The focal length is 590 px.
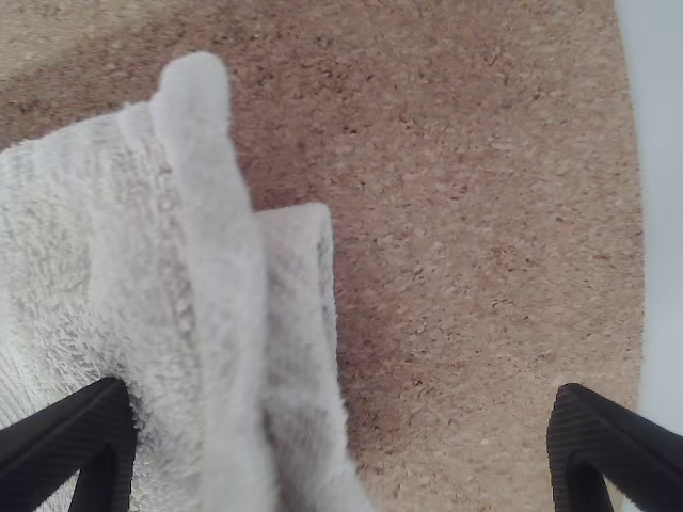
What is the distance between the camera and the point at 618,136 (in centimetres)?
11.0

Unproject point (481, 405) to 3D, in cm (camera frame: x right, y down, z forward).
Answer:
(2.9, 3.0, 12.2)

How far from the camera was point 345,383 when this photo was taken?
12.3cm

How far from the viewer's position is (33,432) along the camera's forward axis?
6.6 cm

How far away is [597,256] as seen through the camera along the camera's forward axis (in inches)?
4.50

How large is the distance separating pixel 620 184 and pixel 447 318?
47mm

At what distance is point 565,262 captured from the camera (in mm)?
115

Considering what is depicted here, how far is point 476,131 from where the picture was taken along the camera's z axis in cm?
11.3

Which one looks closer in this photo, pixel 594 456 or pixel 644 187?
pixel 594 456

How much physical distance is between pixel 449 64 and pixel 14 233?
94mm

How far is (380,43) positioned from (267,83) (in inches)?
0.97

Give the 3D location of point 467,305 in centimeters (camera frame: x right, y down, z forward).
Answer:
(2.4, 0.7, 11.8)

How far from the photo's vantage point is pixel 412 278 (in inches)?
4.67

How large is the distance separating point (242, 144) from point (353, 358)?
0.050 meters

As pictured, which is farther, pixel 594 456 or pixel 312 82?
pixel 312 82

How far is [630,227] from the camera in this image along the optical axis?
113 millimetres

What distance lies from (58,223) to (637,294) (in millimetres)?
121

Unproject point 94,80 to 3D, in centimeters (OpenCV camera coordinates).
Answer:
(-5.9, -4.4, 11.8)

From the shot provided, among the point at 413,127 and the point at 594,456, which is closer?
the point at 594,456

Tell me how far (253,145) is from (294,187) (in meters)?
0.012

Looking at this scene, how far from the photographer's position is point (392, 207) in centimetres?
11.7
